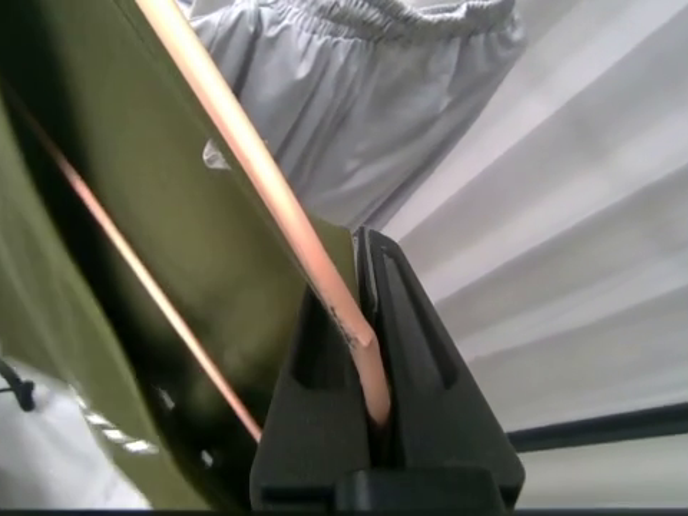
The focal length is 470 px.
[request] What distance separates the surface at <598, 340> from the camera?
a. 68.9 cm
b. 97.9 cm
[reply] b. 97.9 cm
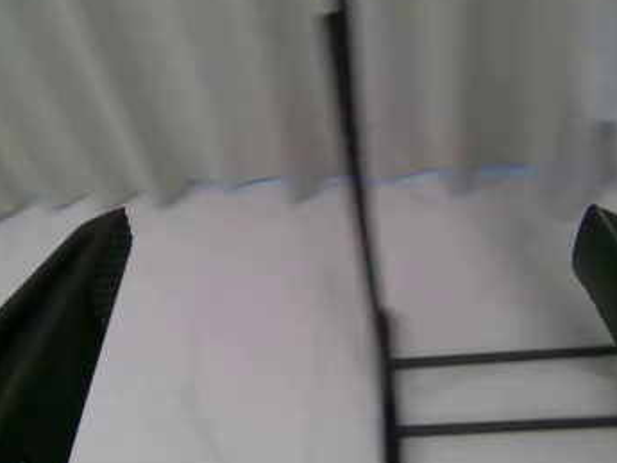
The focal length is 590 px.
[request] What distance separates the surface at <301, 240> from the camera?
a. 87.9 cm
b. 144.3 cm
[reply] b. 144.3 cm
